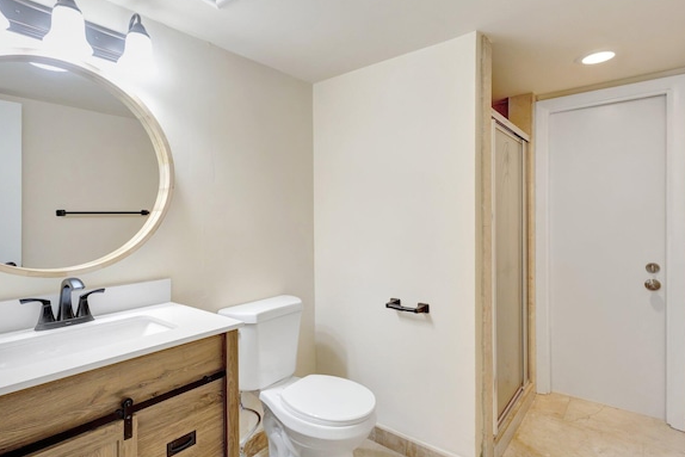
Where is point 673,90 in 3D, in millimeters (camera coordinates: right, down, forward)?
(1945, -816, 2256)

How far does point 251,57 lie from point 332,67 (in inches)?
18.0

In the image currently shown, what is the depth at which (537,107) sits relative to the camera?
2.72m

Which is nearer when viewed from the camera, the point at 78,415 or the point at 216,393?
the point at 78,415

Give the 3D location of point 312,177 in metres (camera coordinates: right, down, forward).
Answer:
(-0.20, -0.33, 2.40)

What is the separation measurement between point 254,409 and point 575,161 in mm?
2576

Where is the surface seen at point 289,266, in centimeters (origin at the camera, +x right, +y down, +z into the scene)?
(-32, 23, 225)

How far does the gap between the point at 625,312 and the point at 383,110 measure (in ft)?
6.73

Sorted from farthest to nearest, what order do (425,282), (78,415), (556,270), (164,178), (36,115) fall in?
(556,270) → (425,282) → (164,178) → (36,115) → (78,415)

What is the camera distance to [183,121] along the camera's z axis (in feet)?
5.57

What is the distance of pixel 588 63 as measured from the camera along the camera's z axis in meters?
2.14

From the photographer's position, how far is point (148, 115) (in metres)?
1.56

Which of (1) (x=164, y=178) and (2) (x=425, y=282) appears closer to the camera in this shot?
(1) (x=164, y=178)

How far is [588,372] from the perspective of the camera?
8.71 feet

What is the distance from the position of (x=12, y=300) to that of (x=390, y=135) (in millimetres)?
1768

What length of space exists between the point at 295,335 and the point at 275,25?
1.49 m

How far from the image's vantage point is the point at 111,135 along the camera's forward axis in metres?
1.50

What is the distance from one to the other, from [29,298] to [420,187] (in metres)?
1.70

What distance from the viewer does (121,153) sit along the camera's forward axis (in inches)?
60.1

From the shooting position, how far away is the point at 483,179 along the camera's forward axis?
1848 mm

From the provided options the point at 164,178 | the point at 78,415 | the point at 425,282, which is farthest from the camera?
the point at 425,282

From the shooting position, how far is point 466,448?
73.3 inches
